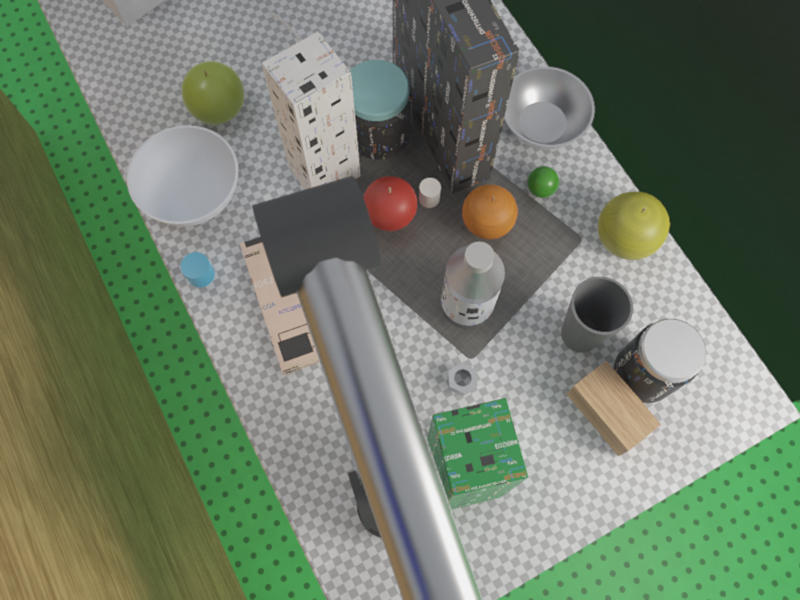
The distance between the lens and the bottle at 471,285 is 819 mm.
In the real scene, the spot at pixel 546,388 and the box at 314,111 are separated by 409 mm, point to point.
Relative to the camera, the box at 314,111 sits at a depth of 810 mm.
In this photo, of the spot at pixel 48,359 and the spot at pixel 638,351, the more distant one is the spot at pixel 48,359.
Given the spot at pixel 211,117 and the spot at pixel 453,5, the farther one from the lens is the spot at pixel 211,117.
In camera coordinates, the nut at 467,371 has a depth of 900 mm.
Weighing the spot at pixel 125,233 against the spot at pixel 242,580 for camera distance, the nearer is the spot at pixel 242,580.
From where the picture was taken, the spot at pixel 546,388 is about 908 mm away.
